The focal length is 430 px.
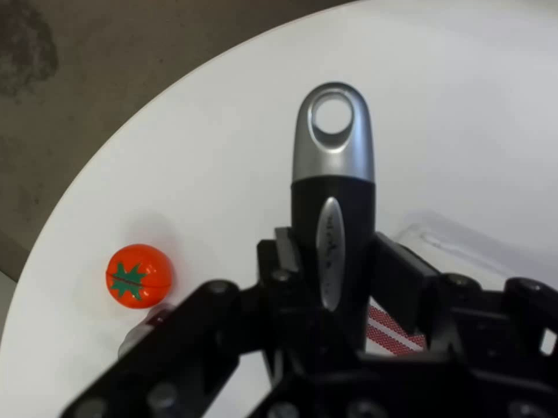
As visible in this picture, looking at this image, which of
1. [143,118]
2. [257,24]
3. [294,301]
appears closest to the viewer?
[294,301]

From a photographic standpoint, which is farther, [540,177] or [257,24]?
[257,24]

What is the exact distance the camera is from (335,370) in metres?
0.085

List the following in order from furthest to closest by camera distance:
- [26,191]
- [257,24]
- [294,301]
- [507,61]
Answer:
[26,191] > [257,24] > [507,61] > [294,301]

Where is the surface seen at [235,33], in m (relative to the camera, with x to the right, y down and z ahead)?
(-0.122, -0.488, 1.182)

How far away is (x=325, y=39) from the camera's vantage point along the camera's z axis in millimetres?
364

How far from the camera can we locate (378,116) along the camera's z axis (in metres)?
0.361

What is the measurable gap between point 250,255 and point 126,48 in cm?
110.3

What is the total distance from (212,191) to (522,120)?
0.258 metres

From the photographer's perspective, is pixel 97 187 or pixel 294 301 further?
pixel 97 187

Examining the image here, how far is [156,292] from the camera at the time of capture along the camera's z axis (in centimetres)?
37.6

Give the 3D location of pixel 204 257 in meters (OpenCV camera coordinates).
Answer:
(-0.070, 0.046, 0.398)

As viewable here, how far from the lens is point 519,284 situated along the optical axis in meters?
0.126

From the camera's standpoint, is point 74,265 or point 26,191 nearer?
point 74,265

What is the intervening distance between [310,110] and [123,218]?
30.2 cm

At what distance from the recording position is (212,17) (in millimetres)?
1194

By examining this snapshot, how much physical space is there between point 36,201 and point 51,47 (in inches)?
19.54

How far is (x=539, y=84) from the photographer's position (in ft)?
1.104

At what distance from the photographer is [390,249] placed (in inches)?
5.88

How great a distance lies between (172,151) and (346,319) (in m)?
0.287

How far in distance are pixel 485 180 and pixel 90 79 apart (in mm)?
1259

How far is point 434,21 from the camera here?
1.141ft

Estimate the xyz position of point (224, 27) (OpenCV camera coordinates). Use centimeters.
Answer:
(-15.3, -50.9, 118.8)
